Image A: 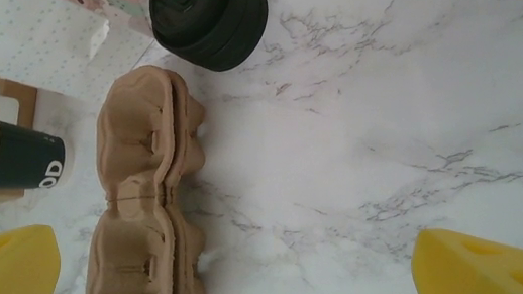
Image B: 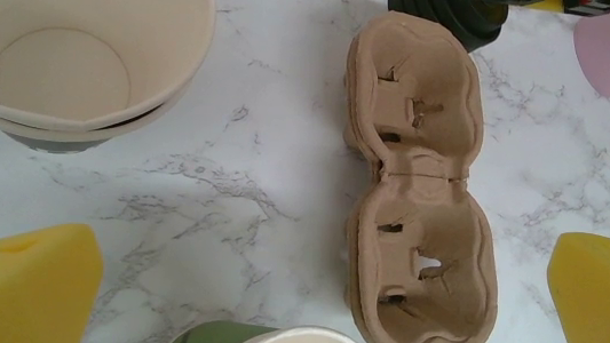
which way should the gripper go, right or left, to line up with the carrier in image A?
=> left
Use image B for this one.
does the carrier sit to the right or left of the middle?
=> right
